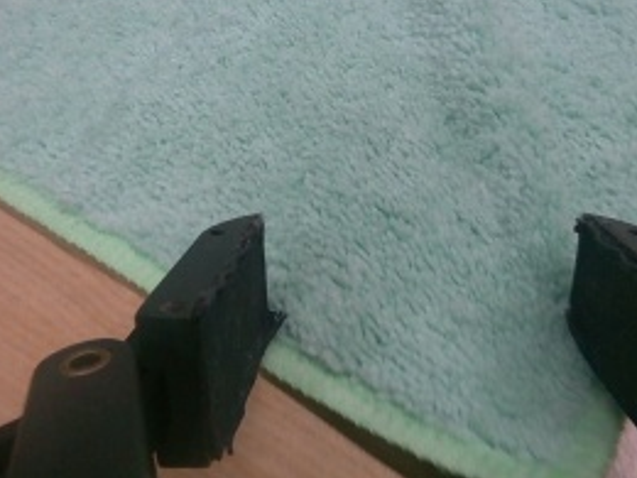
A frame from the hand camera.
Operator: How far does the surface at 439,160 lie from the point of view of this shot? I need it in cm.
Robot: 11.6
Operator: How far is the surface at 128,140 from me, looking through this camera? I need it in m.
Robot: 0.139
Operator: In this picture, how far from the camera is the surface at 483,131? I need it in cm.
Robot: 12.0
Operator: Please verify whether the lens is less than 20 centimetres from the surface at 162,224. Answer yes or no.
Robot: Yes.
